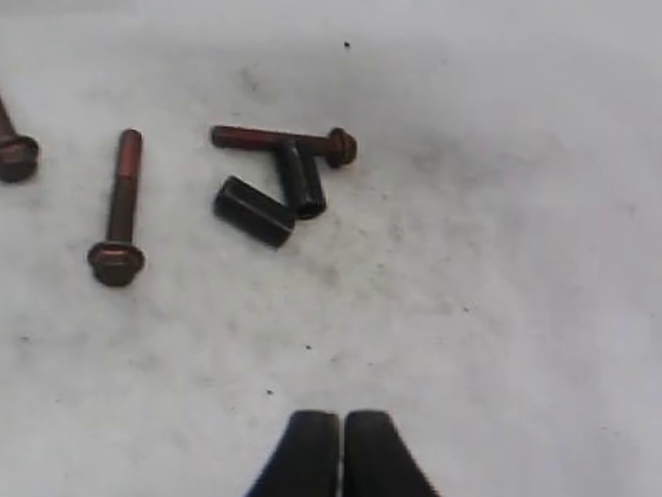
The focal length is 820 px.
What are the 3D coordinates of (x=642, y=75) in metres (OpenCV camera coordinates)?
(0.251, -0.140, 0.666)

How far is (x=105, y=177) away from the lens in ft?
1.090

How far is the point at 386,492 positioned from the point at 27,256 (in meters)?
0.237

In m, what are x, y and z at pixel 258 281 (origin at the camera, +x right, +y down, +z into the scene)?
(-0.031, 0.014, 0.348)

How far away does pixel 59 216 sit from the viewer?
31.2 centimetres

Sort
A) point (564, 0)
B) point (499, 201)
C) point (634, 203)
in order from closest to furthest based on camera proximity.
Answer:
1. point (499, 201)
2. point (634, 203)
3. point (564, 0)

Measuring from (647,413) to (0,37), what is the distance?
369mm

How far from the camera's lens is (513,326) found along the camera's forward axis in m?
0.424

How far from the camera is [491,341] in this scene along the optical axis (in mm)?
409

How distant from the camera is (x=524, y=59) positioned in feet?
1.884

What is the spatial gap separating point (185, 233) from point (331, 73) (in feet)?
0.499

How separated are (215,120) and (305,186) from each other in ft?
0.175

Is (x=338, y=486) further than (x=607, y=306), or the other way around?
(x=607, y=306)

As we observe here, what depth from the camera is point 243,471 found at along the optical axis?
301 mm

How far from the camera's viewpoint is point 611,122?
1.955 feet

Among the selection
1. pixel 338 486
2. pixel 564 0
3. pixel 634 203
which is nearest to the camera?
pixel 338 486

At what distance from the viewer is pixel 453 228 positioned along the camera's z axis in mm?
438

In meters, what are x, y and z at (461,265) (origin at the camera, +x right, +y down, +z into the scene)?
(0.068, 0.009, 0.427)

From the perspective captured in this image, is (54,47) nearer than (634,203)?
Yes

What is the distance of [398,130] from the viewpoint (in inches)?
17.92

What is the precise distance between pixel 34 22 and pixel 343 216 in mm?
161

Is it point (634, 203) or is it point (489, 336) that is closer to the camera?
point (489, 336)

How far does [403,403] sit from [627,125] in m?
0.351
